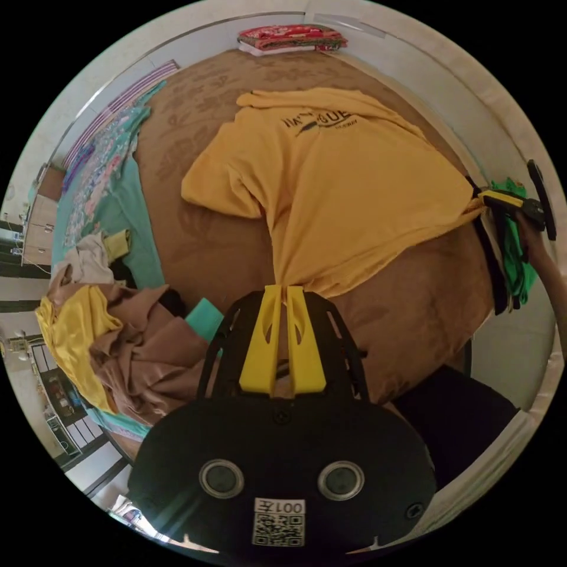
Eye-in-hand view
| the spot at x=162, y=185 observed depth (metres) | 0.352 |
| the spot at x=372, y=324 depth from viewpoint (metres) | 0.312 |
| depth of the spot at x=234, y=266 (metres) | 0.336 |
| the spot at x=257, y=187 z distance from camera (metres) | 0.285 |
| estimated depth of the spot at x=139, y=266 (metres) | 0.345 |
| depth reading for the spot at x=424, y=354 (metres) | 0.288 |
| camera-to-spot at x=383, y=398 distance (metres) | 0.286 |
